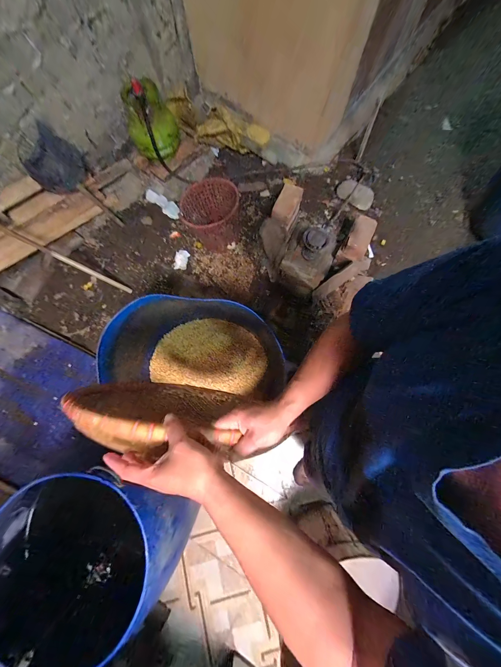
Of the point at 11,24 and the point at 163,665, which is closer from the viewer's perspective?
the point at 11,24

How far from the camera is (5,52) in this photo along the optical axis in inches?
32.90

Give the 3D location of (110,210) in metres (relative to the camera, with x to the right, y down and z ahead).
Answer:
(-0.789, -0.696, 1.366)

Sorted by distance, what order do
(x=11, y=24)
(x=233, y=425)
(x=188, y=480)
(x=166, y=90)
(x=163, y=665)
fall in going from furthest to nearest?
(x=166, y=90)
(x=163, y=665)
(x=11, y=24)
(x=233, y=425)
(x=188, y=480)

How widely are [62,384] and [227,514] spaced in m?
1.26

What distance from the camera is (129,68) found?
121.2 centimetres

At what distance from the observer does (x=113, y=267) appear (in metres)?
1.37

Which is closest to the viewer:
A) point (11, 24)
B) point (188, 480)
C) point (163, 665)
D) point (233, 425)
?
point (188, 480)

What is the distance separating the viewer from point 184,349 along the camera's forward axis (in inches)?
47.11

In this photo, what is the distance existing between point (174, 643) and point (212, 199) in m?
2.18

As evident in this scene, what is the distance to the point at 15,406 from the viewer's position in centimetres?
114.3

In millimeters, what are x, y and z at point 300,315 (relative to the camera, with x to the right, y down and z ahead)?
(262, -93, 1269)

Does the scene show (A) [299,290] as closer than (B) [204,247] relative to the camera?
Yes

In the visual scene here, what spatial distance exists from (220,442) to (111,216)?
1.50m

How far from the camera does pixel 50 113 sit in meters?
1.03

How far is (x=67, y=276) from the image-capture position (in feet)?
4.46

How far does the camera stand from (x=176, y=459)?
0.31 metres

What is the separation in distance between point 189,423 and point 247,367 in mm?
448

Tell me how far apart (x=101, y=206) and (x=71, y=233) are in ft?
0.76

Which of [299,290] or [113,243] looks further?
[113,243]

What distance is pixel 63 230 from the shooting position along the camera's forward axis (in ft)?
4.21

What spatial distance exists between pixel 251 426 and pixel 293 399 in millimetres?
83

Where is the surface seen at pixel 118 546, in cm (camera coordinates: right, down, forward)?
(-41.8, 67.6, 76.5)
